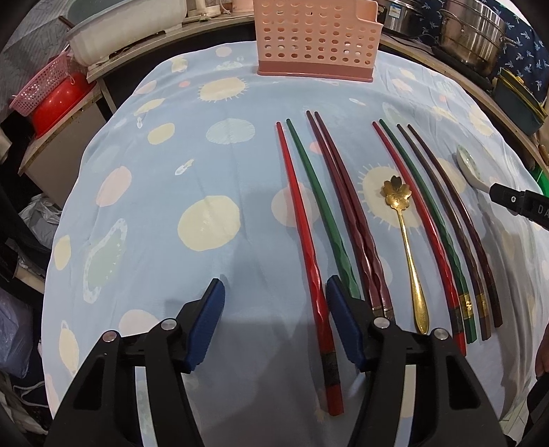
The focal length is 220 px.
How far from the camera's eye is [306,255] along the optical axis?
0.433ft

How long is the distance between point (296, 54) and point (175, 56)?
0.31m

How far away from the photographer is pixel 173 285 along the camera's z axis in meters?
0.12

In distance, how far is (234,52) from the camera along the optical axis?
0.32m

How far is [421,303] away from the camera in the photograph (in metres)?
0.11

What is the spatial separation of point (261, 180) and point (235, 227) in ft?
0.15

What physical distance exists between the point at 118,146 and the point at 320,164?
0.757 ft

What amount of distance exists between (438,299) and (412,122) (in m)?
0.22

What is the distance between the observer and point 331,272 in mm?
126

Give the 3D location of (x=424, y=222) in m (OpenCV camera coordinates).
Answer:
(0.120, -0.001, 0.143)

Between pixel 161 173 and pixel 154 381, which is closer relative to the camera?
pixel 154 381

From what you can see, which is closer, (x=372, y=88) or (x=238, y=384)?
(x=238, y=384)

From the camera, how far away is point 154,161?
180mm

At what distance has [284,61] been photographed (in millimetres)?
255

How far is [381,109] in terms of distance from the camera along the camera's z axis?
222 mm

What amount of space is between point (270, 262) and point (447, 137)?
0.28 metres

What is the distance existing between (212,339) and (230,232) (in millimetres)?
70

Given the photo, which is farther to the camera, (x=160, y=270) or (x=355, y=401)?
(x=160, y=270)

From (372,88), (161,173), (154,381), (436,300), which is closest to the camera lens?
(154,381)

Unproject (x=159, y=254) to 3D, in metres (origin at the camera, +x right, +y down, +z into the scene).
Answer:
(-0.079, 0.021, 0.133)

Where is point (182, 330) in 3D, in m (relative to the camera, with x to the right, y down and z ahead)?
(-0.035, 0.041, 0.071)

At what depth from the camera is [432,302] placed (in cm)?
11.1

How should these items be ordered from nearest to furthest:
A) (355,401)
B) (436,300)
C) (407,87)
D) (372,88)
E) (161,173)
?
(355,401), (436,300), (161,173), (372,88), (407,87)
